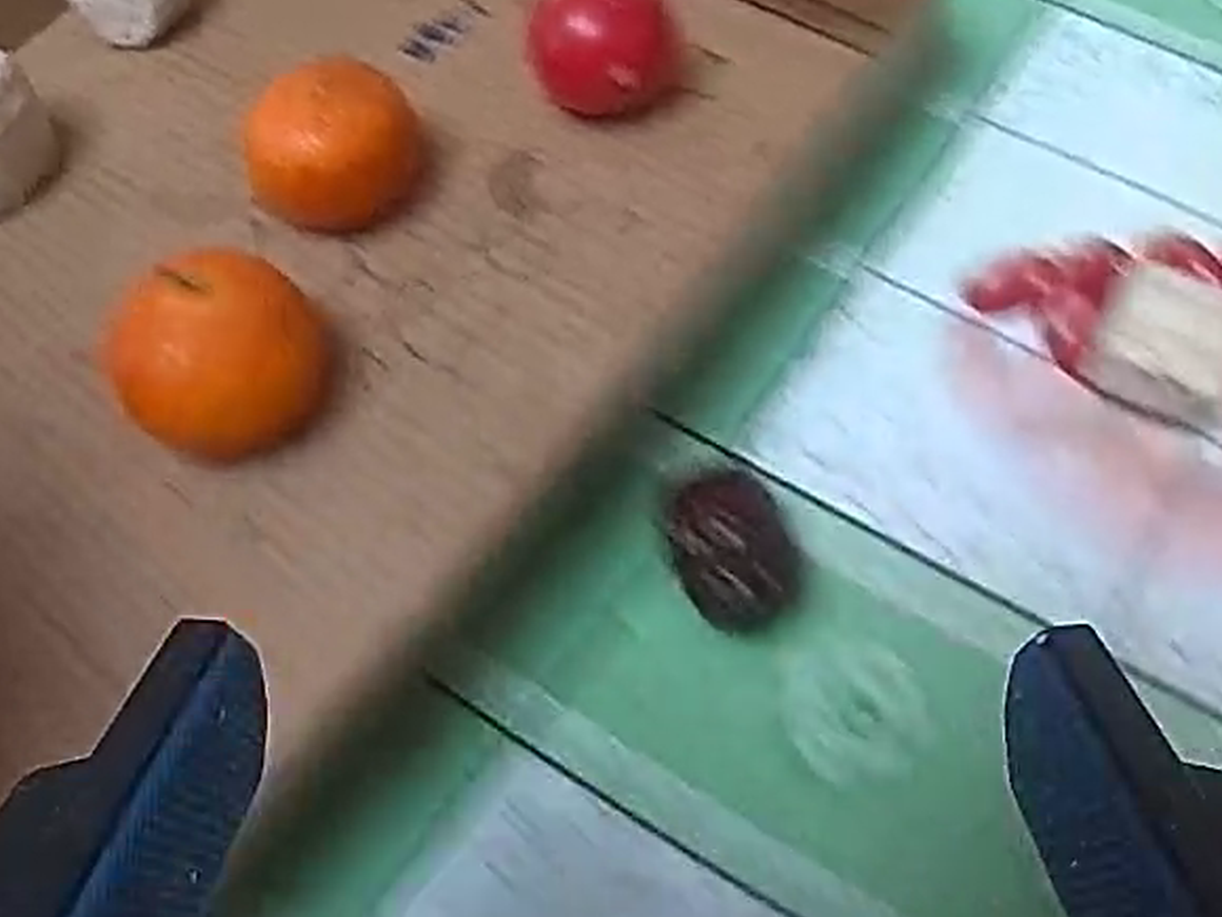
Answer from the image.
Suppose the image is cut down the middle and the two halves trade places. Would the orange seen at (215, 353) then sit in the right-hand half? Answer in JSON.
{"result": "yes"}
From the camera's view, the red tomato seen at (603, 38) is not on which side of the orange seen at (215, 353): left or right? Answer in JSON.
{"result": "left"}
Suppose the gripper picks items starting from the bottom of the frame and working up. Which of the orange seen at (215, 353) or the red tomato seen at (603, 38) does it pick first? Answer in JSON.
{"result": "the orange"}
